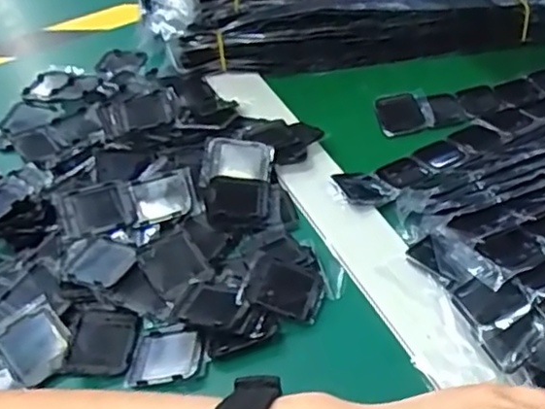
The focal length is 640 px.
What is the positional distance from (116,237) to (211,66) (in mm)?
194

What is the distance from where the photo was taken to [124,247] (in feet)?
1.36

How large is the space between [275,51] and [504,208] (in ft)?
0.89

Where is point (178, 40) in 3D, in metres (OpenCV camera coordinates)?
(-0.071, -0.132, 0.532)

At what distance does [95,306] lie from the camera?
0.40m

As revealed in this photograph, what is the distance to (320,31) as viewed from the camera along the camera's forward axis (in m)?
0.53

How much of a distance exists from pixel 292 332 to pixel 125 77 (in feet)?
0.99

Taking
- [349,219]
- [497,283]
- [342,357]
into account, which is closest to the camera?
[497,283]

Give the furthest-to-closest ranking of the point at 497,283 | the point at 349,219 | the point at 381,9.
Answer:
the point at 381,9, the point at 349,219, the point at 497,283

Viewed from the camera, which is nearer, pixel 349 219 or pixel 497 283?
pixel 497 283

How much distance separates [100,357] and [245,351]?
0.08 m

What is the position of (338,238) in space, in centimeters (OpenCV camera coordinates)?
(4.4, 2.2, 41.5)

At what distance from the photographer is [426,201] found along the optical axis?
36.6 cm

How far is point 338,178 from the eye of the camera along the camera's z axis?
439 mm

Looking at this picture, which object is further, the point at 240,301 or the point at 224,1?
the point at 224,1

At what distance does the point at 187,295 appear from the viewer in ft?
1.26

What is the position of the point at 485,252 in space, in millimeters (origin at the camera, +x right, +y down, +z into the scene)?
(114, 26, 328)

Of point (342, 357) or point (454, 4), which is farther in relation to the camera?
point (454, 4)

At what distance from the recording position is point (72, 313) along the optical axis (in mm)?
405

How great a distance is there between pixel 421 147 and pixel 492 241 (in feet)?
0.52

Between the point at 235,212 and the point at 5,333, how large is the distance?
0.459 ft

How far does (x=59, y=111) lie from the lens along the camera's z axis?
1.800 feet

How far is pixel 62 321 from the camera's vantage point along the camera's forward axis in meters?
0.41
